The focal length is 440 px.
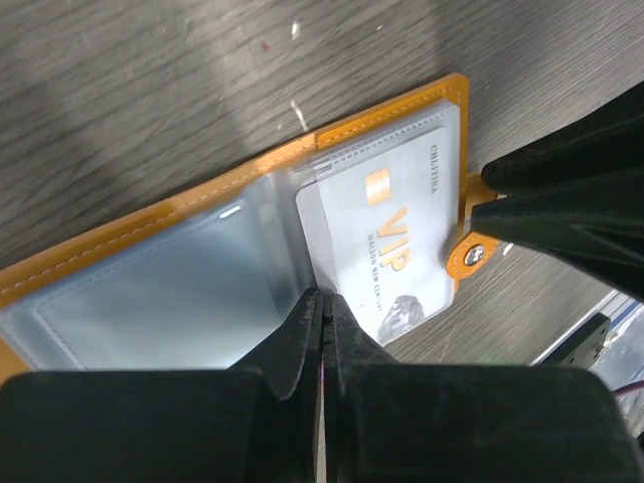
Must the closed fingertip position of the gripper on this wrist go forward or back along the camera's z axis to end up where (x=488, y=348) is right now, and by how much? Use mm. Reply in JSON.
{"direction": "forward", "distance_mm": 121}

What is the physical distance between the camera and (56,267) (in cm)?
10.1

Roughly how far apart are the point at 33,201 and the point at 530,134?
179mm

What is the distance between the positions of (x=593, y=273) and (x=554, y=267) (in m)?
0.142

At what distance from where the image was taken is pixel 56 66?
0.085m

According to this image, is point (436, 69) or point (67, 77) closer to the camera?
point (67, 77)

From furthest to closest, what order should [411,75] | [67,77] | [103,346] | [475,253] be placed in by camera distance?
[475,253] → [411,75] → [103,346] → [67,77]

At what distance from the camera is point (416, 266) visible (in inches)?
6.32

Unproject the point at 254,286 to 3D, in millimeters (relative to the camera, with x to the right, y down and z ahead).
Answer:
(-20, 14, 132)

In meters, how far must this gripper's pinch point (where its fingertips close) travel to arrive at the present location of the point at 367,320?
0.026

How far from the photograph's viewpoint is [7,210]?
0.092 metres

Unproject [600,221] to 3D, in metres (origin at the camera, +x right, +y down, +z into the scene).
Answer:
(0.072, -0.005, 0.110)

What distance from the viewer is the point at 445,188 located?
0.148 metres

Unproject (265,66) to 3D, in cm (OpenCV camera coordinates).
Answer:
(-1.4, -4.3, 10.7)

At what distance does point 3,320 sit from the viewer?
98 mm

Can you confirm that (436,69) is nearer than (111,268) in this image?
No

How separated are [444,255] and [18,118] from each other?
5.33 inches

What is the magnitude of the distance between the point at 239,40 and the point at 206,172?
3.3cm

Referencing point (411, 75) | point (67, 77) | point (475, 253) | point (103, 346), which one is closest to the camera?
point (67, 77)

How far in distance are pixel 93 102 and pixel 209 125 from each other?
2.6 cm

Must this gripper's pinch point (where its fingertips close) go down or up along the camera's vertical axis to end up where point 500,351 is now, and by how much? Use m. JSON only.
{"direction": "down", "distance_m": 0.054}

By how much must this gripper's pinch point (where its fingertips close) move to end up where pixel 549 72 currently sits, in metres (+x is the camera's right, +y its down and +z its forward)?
(0.090, -0.085, 0.020)

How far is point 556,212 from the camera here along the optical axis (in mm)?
120

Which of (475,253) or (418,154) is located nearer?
(418,154)

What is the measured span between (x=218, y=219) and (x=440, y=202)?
0.251ft

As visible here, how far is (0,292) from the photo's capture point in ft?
0.319

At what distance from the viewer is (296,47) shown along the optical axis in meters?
0.109
